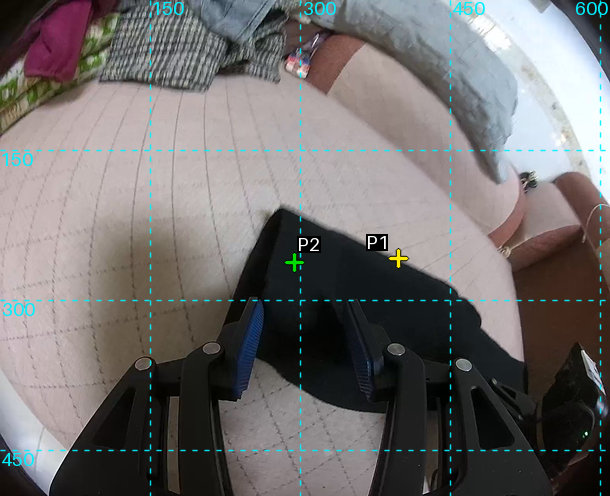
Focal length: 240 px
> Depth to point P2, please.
15.3cm.
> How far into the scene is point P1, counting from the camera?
26.3cm.
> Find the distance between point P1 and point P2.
16.4cm.
